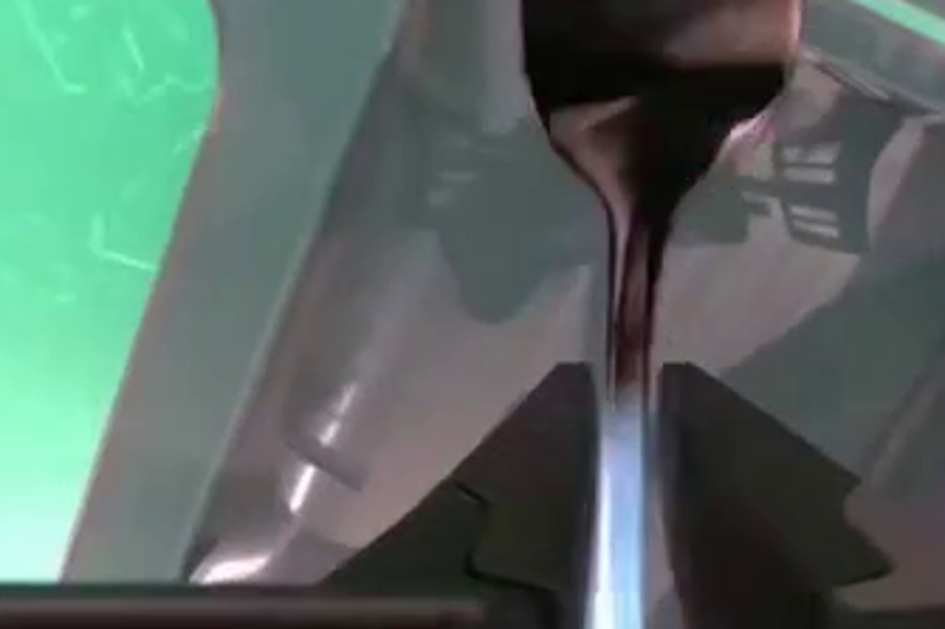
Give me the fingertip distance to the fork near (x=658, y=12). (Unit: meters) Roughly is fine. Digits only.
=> 0.05
